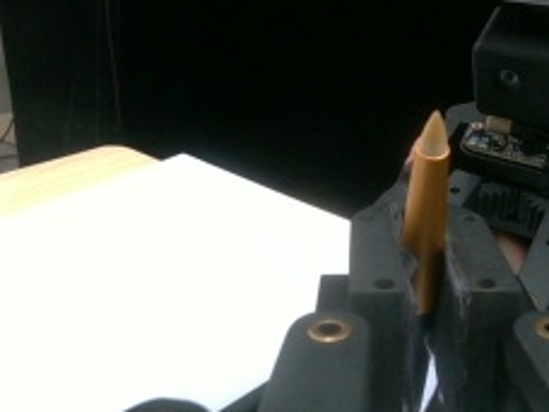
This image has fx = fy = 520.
The orange handle at column 427, row 201 is at a depth of 86mm.
The orange handle at column 427, row 201 lies at a distance from the point at column 502, row 191 of about 94mm.
In camera coordinates, the point at column 148, row 54 has a depth of 1469mm.
In this image, the depth of the point at column 25, row 297 is roughly 377mm.
The point at column 176, row 10 sits 1404mm from the camera.
Looking through the camera, the point at column 184, row 360 is about 342mm away.
